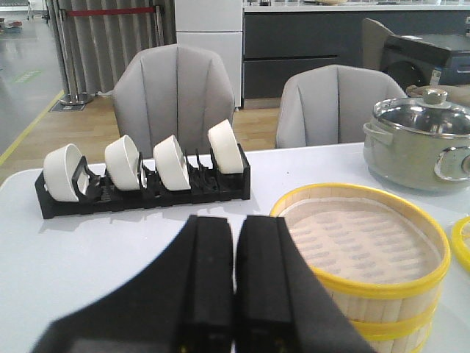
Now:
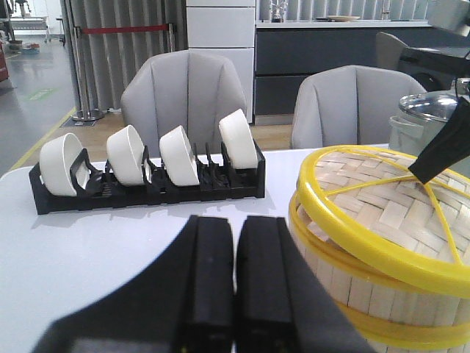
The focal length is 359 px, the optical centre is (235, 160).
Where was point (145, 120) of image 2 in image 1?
[136, 116]
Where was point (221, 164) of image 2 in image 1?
[210, 167]
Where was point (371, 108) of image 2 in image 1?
[351, 106]
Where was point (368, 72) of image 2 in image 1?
[349, 72]
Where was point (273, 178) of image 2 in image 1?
[258, 179]
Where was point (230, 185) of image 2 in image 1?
[219, 189]
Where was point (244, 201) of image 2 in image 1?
[232, 203]
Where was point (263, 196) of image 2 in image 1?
[248, 198]
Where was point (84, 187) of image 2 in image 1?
[84, 192]
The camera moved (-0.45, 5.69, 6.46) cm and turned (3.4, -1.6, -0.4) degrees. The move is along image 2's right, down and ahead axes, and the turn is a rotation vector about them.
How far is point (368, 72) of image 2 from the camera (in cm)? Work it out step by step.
Same point in image 1: (349, 72)
Lens distortion: small
With the camera's turn undone = (349, 72) rotated by (-3.4, 1.6, 0.4) degrees = (359, 94)
Shift in y = 94 - 72 = 22 px
Pixels from centre = 94 - 160 = -66 px
Depth = (focal length * move down - pixels from centre * move ahead) / shift = (359 * 5.69 - (-66) * 6.46) / 22 = (2042.71 - (-426.36)) / 22 = 2469.07 / 22 = 112.2 cm
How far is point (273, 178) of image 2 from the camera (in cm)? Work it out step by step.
Same point in image 1: (258, 179)
Lens distortion: small
With the camera's turn undone = (258, 179) rotated by (-3.4, 1.6, 0.4) degrees = (268, 201)
Shift in y = 201 - 178 = 23 px
Pixels from centre = 201 - 160 = 41 px
Depth = (focal length * move down - pixels from centre * move ahead) / shift = (359 * 5.69 - 41 * 6.46) / 23 = (2042.71 - 264.86) / 23 = 1777.85 / 23 = 77.3 cm
